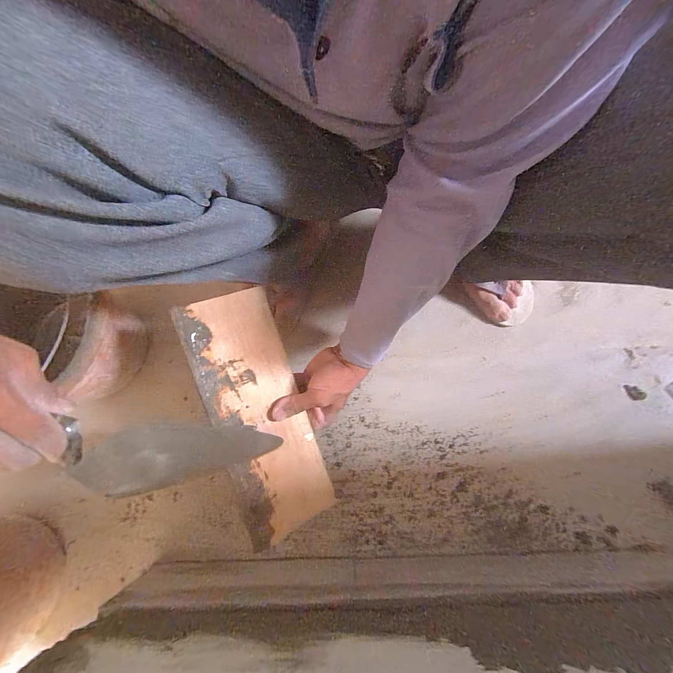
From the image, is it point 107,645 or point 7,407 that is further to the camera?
point 107,645

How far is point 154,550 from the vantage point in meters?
0.41

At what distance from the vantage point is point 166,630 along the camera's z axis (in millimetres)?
342

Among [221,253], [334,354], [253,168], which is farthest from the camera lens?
[334,354]

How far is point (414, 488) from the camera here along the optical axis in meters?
0.43

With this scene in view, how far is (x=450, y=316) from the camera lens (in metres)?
0.49

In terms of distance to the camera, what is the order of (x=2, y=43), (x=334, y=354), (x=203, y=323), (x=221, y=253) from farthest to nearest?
(x=334, y=354) > (x=203, y=323) > (x=221, y=253) > (x=2, y=43)

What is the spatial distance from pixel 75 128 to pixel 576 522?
639 mm

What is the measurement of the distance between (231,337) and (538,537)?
0.49 m

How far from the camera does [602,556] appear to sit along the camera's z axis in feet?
1.35

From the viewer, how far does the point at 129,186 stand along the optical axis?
5.87 inches

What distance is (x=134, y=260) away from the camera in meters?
0.18

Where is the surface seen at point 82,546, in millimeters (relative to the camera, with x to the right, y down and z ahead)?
(-344, 284, 410)

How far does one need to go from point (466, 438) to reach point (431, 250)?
307 millimetres

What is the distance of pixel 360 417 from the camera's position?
0.46 m

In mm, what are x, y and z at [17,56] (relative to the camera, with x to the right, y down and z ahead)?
(-114, -100, 108)

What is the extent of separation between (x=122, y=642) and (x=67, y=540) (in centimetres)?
23.6

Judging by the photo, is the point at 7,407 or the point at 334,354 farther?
the point at 334,354

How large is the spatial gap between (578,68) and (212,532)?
22.21 inches

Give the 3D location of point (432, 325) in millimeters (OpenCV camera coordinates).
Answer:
(157, -17, 493)

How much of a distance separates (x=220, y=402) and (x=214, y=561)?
235 millimetres

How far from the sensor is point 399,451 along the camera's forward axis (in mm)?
447
